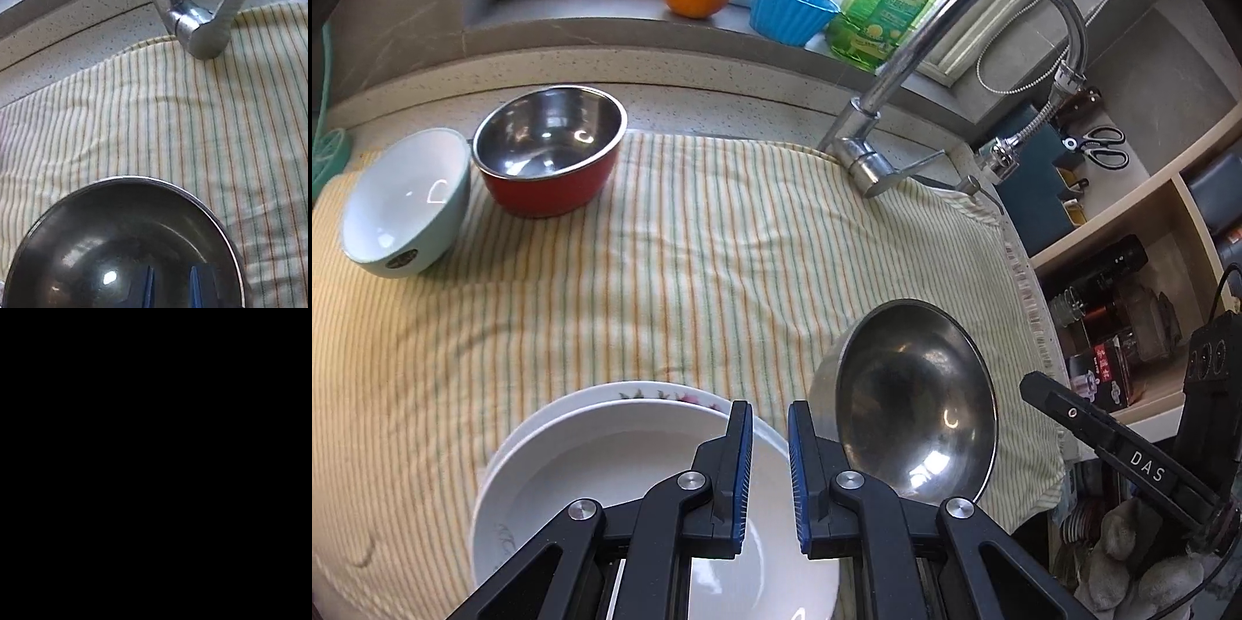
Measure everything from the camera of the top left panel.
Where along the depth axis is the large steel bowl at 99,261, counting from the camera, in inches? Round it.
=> About 8 in from the camera.
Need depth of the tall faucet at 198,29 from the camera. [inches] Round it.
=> The depth is 12 in.
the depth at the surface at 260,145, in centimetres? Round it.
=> 26 cm, roughly.
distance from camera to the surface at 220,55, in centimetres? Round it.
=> About 32 cm.
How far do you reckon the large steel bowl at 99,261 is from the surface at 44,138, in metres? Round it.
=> That's roughly 0.20 m.
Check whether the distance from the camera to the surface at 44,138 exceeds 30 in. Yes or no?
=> No.
